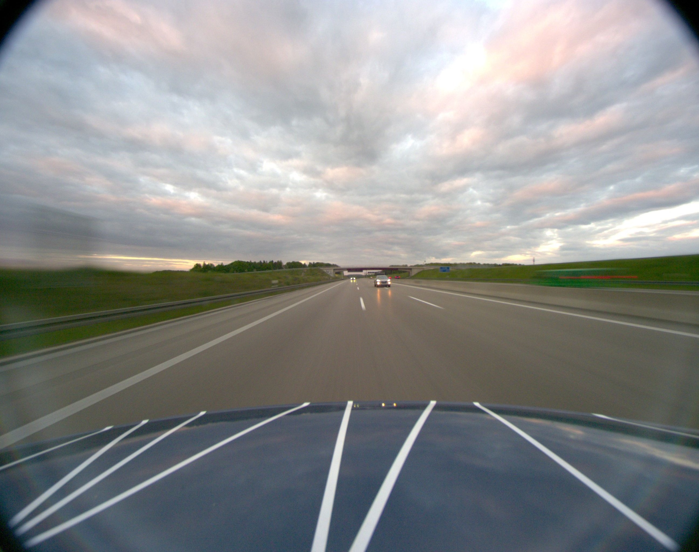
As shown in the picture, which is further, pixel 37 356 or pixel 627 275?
pixel 627 275

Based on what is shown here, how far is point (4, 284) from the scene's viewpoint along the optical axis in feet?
25.5

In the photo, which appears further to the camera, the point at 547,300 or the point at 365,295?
the point at 365,295

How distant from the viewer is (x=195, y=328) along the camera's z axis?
8.59 meters

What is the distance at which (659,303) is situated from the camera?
717 cm

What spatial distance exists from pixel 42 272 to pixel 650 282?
28.6 m

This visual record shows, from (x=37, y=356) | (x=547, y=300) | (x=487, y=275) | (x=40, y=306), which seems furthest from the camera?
(x=487, y=275)

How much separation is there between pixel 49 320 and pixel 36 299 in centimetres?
135

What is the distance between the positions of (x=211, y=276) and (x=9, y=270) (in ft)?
37.2

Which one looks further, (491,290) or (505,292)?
(491,290)

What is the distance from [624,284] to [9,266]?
94.3 feet

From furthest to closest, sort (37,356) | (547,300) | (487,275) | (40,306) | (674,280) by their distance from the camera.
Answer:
(487,275), (674,280), (547,300), (40,306), (37,356)

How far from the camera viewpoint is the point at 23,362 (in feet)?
16.9

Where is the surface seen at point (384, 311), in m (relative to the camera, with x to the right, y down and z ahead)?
(1.55, 1.52, 11.18)

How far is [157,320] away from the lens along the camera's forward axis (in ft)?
33.2

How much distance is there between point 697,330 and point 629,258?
122 ft

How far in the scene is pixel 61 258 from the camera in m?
6.97

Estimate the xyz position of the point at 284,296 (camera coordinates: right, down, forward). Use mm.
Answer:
(-6031, 1597, 22287)

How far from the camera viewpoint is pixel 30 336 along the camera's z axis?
205 inches

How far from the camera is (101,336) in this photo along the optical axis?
23.9 feet

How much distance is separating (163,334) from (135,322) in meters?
1.19

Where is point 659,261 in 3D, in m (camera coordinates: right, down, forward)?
(34.32, -1.87, 27.29)

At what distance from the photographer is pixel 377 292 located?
954 inches
